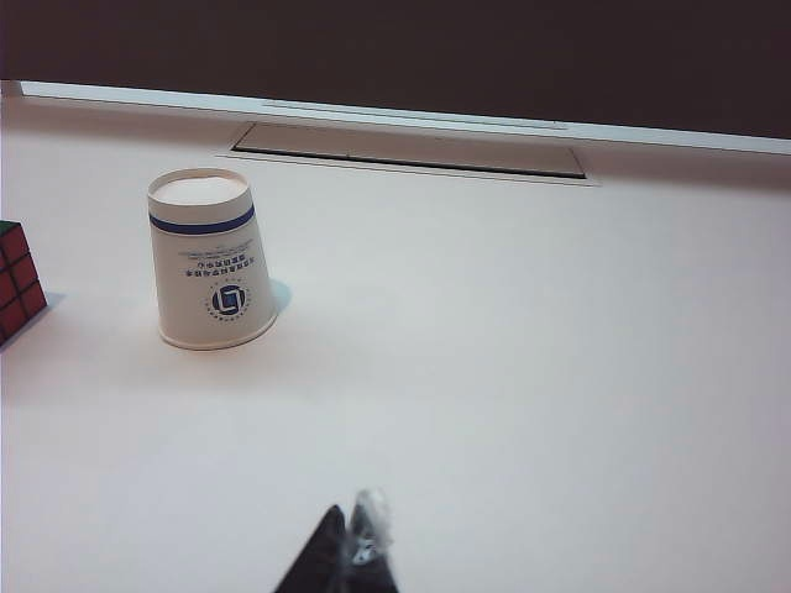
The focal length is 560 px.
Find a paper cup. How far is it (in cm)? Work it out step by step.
Position in the image: (215, 299)
Edge pixels: (204, 169), (220, 347)
Size in the image = sqrt((220 - 204)^2 + (347 - 169)^2) = 179 px
True size ≈ 10.4 cm
Distance from the camera = focal length * true size / size in the image = 560 * 10.4 / 179 = 32.5 cm
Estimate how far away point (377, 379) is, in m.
0.315
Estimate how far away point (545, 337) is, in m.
0.356
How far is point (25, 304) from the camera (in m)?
0.331
